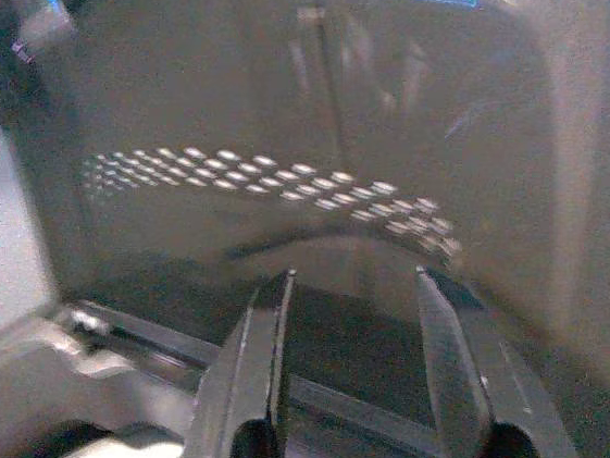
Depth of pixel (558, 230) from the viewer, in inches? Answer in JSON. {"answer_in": 5.9}
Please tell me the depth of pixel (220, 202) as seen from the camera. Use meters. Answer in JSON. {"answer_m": 0.254}
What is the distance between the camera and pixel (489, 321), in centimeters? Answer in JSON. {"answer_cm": 8.2}
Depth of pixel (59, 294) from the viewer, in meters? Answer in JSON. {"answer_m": 0.385}
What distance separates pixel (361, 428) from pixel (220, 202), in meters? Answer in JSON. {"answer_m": 0.143}
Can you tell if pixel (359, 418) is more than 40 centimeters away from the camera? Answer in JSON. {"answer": false}
